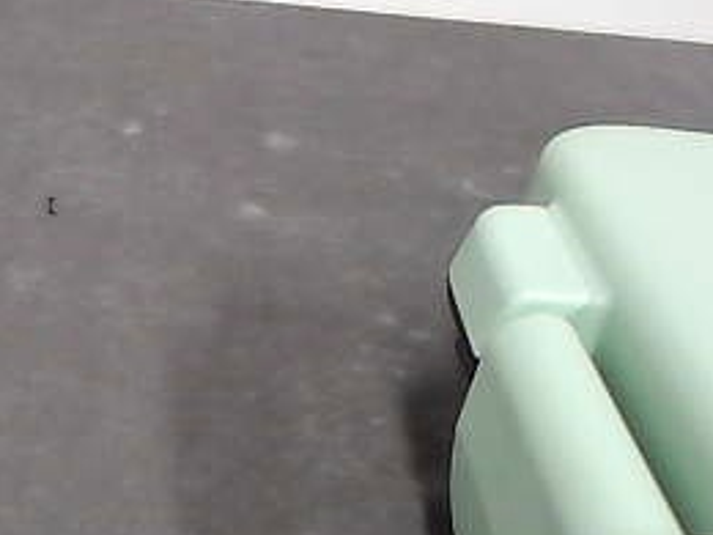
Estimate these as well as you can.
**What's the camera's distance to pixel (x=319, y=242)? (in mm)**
459

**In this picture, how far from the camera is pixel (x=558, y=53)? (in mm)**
701

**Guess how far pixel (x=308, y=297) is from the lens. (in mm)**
422

